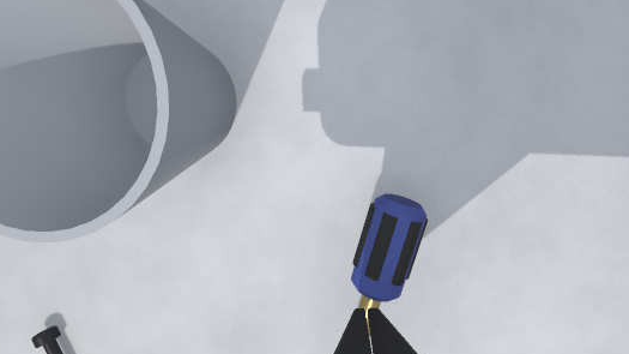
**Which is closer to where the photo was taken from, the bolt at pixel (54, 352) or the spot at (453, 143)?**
the spot at (453, 143)

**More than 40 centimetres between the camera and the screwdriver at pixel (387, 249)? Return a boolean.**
false

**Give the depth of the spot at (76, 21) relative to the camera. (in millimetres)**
140 millimetres

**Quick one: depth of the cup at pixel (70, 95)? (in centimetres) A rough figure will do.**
16 centimetres

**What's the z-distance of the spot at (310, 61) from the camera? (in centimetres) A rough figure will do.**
17 centimetres

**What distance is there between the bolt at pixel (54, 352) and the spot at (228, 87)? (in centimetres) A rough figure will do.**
16 centimetres

